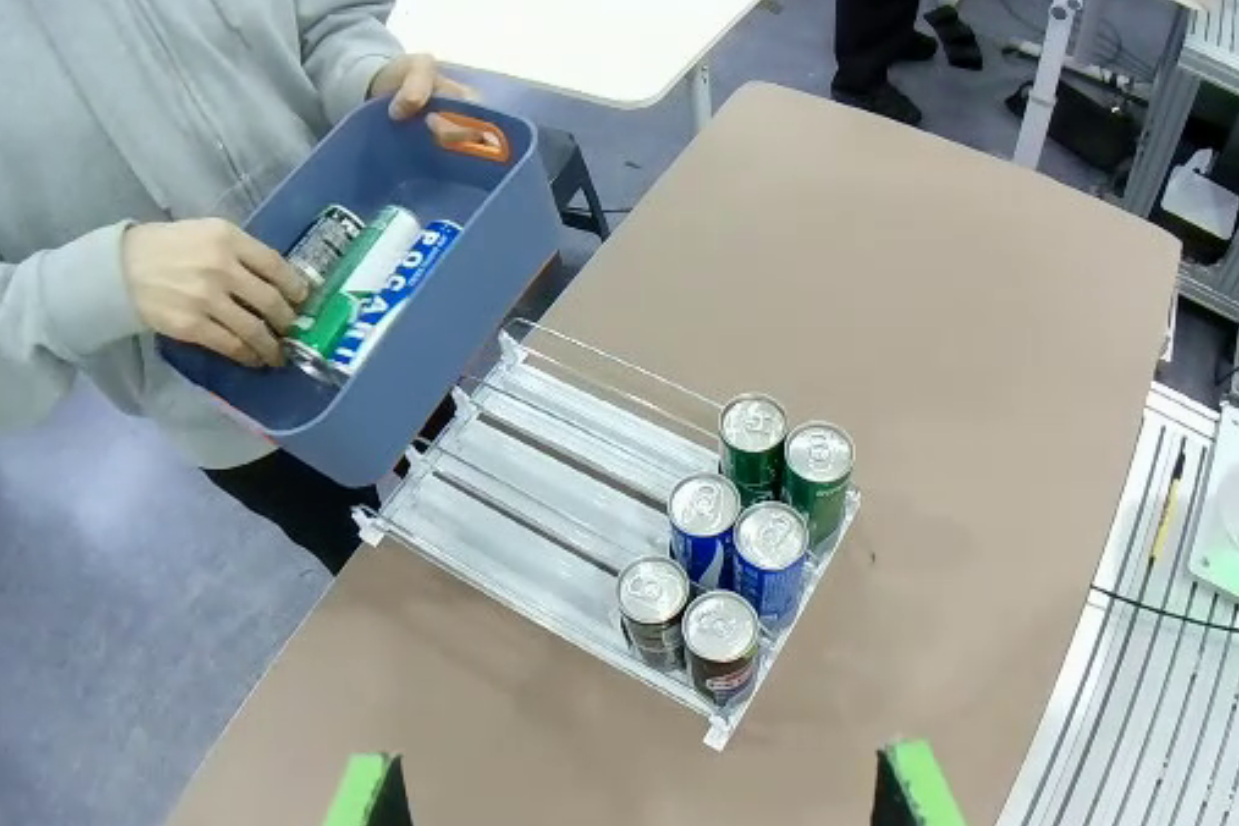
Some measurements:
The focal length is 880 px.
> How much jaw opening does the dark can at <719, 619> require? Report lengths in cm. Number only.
4.9
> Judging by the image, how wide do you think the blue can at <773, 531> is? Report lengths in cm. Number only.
4.7
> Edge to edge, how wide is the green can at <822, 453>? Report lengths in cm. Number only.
4.7
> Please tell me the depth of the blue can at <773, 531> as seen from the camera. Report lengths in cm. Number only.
59.8
